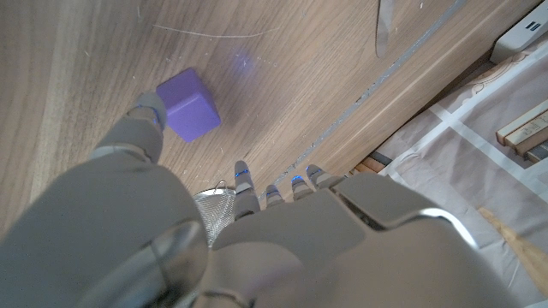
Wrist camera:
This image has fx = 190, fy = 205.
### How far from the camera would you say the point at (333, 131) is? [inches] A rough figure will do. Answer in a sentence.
Relative to the camera, the point at (333, 131) sits at a depth of 15 inches.

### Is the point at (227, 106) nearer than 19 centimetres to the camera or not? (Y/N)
N

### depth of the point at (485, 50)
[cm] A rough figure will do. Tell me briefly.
The depth of the point at (485, 50) is 39 centimetres.

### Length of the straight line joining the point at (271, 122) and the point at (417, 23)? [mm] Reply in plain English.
Straight-line distance, the point at (271, 122) to the point at (417, 23): 233 millimetres.

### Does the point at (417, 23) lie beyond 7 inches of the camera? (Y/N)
Y

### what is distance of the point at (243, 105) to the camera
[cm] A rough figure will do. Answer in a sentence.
Measured from the camera, the point at (243, 105) is 24 centimetres away.

